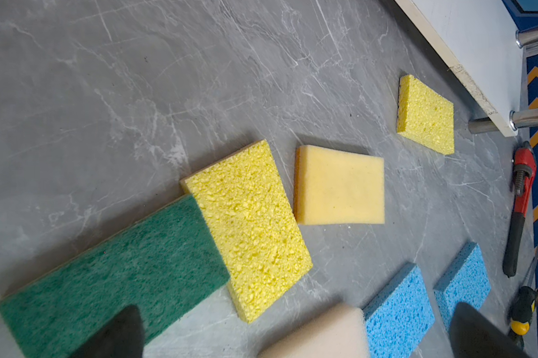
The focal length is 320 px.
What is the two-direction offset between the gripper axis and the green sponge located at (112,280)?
114 mm to the left, 70 mm down
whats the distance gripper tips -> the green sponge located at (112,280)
roughly 154 mm
